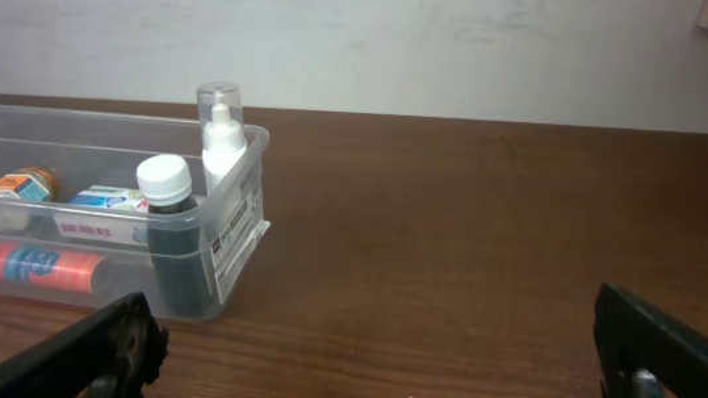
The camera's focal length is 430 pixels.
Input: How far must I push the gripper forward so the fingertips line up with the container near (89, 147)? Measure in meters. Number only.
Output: 0.288
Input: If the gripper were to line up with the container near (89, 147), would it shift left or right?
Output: left
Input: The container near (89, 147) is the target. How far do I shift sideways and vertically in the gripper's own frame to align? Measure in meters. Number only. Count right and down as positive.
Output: (-0.249, 0.082)
